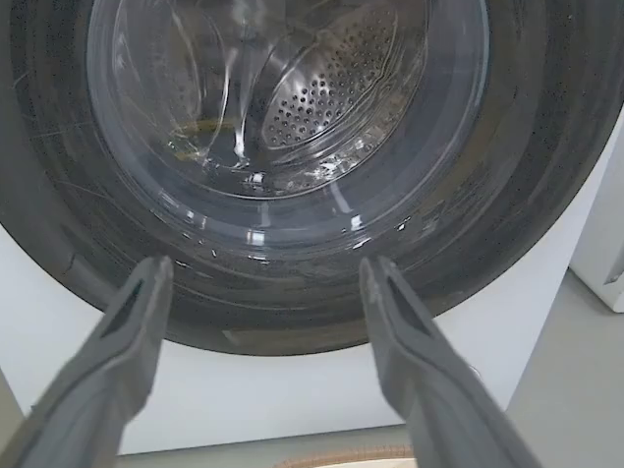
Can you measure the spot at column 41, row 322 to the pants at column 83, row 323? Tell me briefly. No pants in view, so I can't say.
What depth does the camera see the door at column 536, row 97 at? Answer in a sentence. The range from the camera to the door at column 536, row 97 is 38 centimetres.
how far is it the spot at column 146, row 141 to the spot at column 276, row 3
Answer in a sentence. The distance from the spot at column 146, row 141 to the spot at column 276, row 3 is 15 centimetres.
